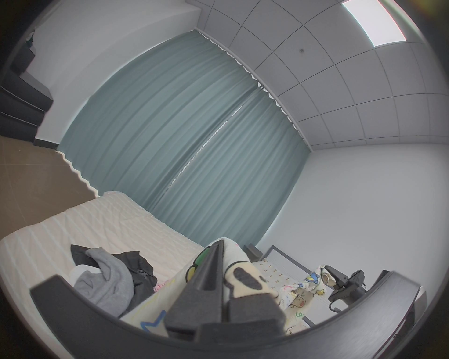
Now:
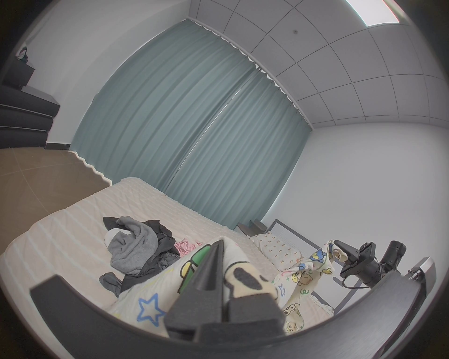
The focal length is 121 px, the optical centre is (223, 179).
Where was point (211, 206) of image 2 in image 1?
[203, 228]
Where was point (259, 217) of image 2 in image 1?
[254, 241]
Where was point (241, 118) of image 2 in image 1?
[241, 136]
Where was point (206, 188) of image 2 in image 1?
[198, 209]
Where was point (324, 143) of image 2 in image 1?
[324, 165]
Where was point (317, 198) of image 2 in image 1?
[317, 224]
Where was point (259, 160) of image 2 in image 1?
[257, 182]
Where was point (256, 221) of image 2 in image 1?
[250, 246]
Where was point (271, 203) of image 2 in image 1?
[267, 227]
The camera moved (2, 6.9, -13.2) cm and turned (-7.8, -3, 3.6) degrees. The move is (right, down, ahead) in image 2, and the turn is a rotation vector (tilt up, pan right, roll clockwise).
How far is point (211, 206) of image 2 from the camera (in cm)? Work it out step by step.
In image 1: (203, 228)
Lens distortion: small
Corrected for the turn = (203, 228) rotated by (7.8, 3, -3.6) degrees = (213, 210)
Parallax in y = 210 − 206 = 4 px, too small to triangulate
Depth by eye ≈ 173.9 cm
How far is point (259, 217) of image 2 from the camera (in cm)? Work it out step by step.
In image 1: (254, 241)
Lens distortion: too large to triangulate
Depth by eye ≈ 207.6 cm
